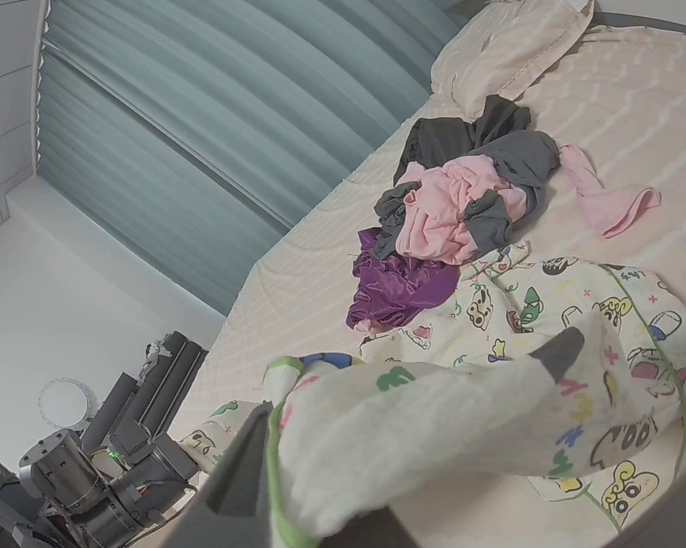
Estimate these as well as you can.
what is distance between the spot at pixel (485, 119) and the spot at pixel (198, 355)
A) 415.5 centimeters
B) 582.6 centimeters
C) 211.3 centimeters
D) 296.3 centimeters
D) 296.3 centimeters
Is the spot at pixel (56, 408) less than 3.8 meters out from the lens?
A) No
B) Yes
B) Yes
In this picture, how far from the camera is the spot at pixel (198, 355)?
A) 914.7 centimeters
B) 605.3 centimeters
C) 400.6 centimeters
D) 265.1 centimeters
D) 265.1 centimeters
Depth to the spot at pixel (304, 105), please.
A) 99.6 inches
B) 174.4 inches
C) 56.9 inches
C) 56.9 inches
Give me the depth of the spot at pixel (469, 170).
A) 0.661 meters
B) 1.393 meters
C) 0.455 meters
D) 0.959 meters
C) 0.455 meters
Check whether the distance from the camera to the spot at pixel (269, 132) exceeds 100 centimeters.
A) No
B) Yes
B) Yes
